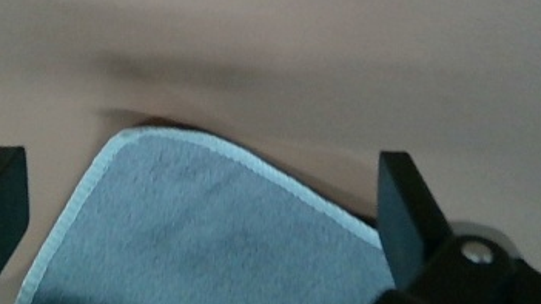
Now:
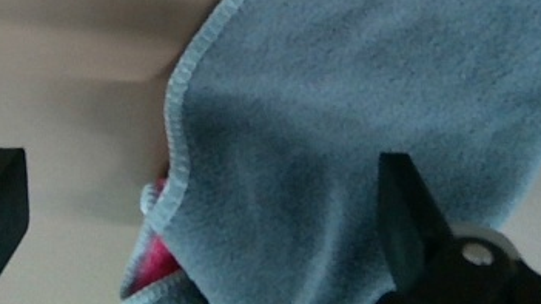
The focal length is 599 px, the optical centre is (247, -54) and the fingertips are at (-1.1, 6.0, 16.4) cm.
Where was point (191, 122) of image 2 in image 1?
out of view
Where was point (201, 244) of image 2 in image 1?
out of view
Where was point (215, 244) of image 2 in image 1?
out of view
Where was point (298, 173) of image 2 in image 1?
out of view
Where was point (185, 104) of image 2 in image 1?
out of view
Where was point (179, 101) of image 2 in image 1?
[28, 301]
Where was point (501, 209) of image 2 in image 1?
out of view
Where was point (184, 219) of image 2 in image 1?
out of view
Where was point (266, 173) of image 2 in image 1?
out of view
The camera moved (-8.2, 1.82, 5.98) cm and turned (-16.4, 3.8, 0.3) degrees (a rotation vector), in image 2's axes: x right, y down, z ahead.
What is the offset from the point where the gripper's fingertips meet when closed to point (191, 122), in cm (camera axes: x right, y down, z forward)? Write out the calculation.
Same point in image 1: out of view, so can't triangulate
Estimated depth ≈ 20.3 cm
Right of the camera = (x − centre x) × depth ÷ focal length = (191 − 247) × 20.3 ÷ 599 = -1.9 cm
Down from the camera = (y − centre y) × depth ÷ focal length = (122 − (-54)) × 20.3 ÷ 599 = 6.0 cm
Offset = (right, down, depth) − fingertips = (-1.9, 6.0, 20.3) − (-1.1, 6.0, 16.4) = (-0.8, 0.0, 3.9) cm
Would closing now pinch that exact spot? no
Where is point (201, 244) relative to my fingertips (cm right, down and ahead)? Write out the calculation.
Same point in image 1: out of view, so can't triangulate
Estimated depth ≈ 18.3 cm
Right of the camera = (x − centre x) × depth ÷ focal length = (201 − 247) × 18.3 ÷ 599 = -1.4 cm
Down from the camera = (y − centre y) × depth ÷ focal length = (244 − (-54)) × 18.3 ÷ 599 = 9.1 cm
Offset = (right, down, depth) − fingertips = (-1.4, 9.1, 18.3) − (-1.1, 6.0, 16.4) = (-0.3, 3.1, 1.9) cm
Would closing now pinch that exact spot? no
